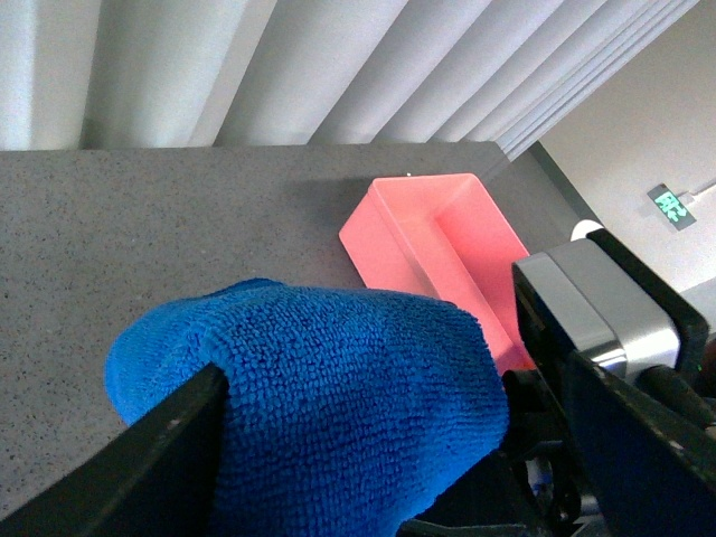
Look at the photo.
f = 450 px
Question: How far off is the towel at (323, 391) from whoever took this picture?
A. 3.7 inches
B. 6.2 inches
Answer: A

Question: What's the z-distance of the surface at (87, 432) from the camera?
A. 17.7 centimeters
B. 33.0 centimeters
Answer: B

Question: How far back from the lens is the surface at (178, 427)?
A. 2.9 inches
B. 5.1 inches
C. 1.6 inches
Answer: A

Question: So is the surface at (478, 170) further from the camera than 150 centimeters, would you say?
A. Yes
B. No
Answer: B

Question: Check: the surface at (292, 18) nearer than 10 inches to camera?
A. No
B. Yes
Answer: A

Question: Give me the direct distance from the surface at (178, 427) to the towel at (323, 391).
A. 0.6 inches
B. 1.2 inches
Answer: B

